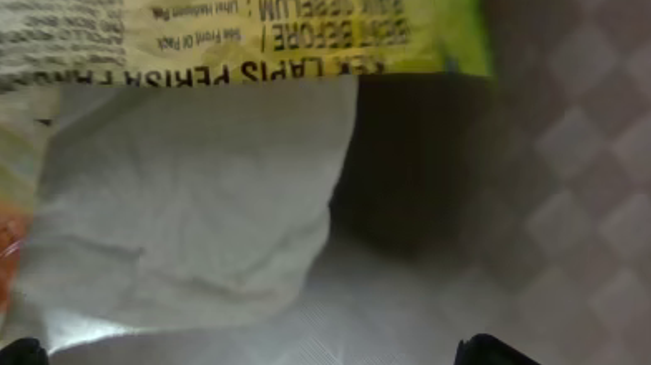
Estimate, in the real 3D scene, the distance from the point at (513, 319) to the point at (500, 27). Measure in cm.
Just about 6.4 cm.
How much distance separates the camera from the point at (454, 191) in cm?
Roughly 12.0 cm from the viewpoint.
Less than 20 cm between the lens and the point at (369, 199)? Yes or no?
yes
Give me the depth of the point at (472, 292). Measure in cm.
Estimated at 12.5 cm.
